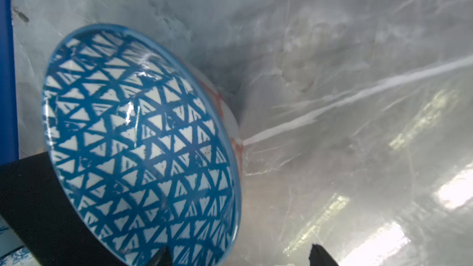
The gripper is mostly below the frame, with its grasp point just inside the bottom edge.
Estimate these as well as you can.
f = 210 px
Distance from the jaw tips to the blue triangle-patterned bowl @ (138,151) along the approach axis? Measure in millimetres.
65 millimetres.

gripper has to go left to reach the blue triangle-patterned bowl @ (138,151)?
Yes.

